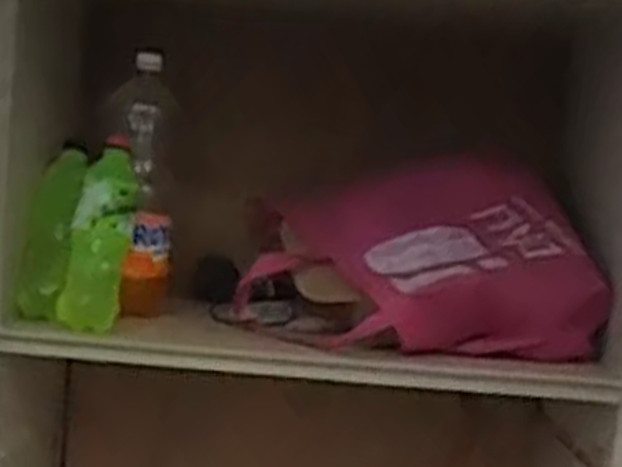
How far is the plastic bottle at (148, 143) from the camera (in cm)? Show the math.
Edges: (138, 49), (138, 317)
Actual span: about 31.7 cm
Span in pixels = 317 - 49 = 268 px
Focal length: about 1100 px
Depth = focal length * actual span / span in pixels = 1100 * 31.7 / 268 = 130.1 cm
